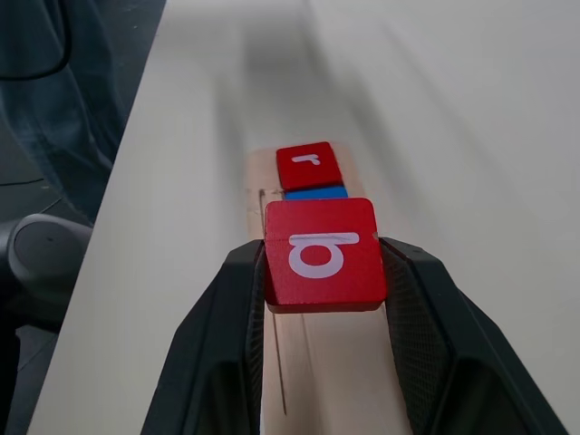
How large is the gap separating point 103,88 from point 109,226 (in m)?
0.767

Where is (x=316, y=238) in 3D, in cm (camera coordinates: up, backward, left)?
(-0.6, -9.6, -0.8)

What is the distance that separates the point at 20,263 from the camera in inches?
11.55

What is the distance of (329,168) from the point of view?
0.189m

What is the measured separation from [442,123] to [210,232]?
0.163 m

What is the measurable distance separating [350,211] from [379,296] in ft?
0.083

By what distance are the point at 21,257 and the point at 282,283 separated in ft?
0.987

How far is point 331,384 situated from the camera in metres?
0.135

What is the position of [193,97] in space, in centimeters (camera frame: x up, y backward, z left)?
(8.7, -25.8, 6.6)

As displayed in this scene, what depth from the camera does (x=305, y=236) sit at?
0.097 metres

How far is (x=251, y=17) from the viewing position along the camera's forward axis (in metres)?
0.328

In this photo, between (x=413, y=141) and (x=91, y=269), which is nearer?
(x=91, y=269)

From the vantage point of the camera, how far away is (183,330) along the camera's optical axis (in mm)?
65

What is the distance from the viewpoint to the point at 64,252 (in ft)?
1.014

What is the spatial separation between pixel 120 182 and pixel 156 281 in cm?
7.4

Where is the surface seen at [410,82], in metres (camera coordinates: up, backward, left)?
(0.099, -0.259, -0.092)

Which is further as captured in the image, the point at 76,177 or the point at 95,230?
the point at 76,177

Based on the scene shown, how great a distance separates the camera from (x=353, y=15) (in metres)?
0.323

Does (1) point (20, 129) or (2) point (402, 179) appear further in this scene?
(1) point (20, 129)

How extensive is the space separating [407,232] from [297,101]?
12.4 cm

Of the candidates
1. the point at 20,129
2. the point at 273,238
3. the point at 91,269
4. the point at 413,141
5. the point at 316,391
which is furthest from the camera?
the point at 20,129

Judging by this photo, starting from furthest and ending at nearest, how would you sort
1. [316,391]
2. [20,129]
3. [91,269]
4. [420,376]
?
1. [20,129]
2. [91,269]
3. [316,391]
4. [420,376]

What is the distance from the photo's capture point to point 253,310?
6.8 cm
